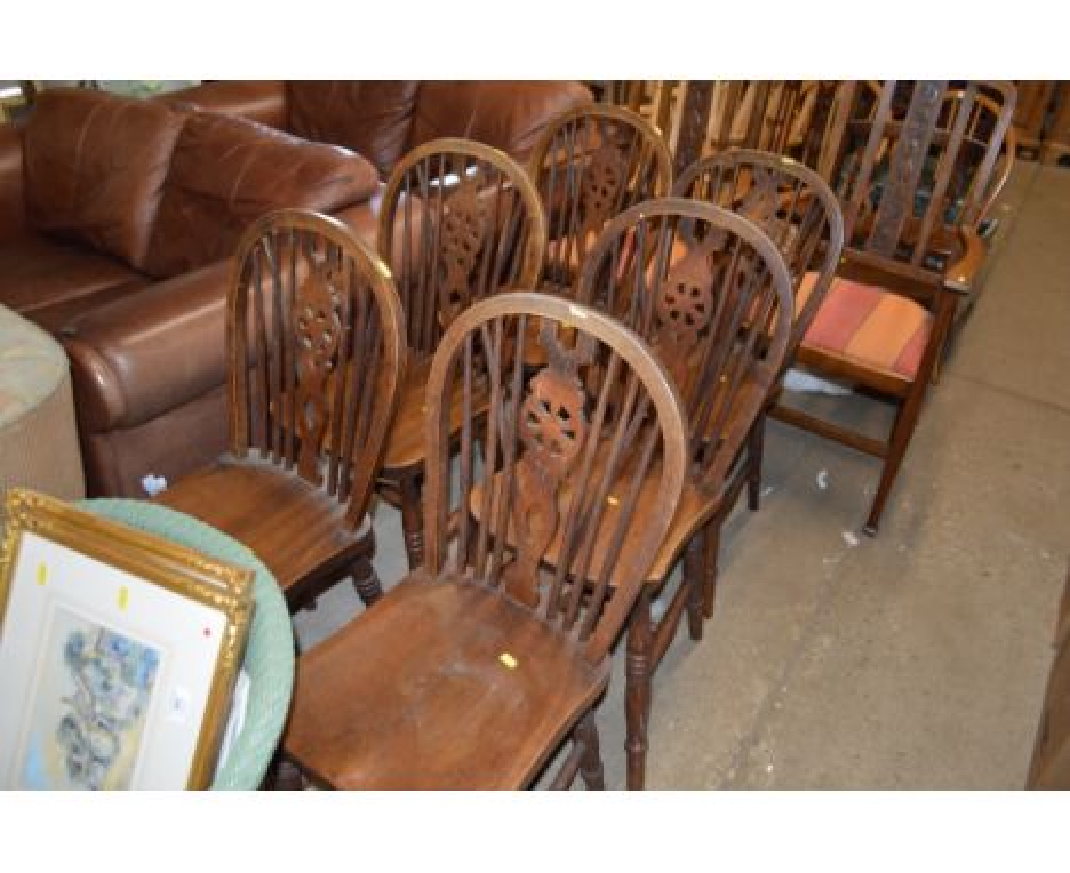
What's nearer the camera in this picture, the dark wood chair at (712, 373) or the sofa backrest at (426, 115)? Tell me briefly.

I'd say the dark wood chair.

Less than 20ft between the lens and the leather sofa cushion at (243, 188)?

Yes.

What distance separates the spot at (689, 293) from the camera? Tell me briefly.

Depth: 5.6ft.

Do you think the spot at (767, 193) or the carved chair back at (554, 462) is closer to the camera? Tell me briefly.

I'd say the carved chair back at (554, 462).

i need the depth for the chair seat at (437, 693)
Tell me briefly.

Estimated at 4.9ft.

